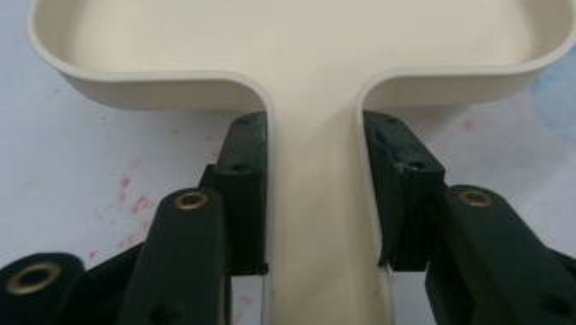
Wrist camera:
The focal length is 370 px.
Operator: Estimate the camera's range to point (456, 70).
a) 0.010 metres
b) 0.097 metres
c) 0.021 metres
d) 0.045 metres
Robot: b) 0.097 metres
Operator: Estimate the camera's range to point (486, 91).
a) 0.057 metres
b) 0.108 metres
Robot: b) 0.108 metres
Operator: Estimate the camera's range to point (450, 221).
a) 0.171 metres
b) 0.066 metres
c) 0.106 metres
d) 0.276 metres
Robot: b) 0.066 metres
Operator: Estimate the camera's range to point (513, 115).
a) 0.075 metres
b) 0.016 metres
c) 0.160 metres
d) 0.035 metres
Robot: c) 0.160 metres
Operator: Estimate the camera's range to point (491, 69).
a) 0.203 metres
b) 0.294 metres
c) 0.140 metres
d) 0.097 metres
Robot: d) 0.097 metres
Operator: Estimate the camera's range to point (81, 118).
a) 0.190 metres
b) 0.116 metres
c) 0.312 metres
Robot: a) 0.190 metres
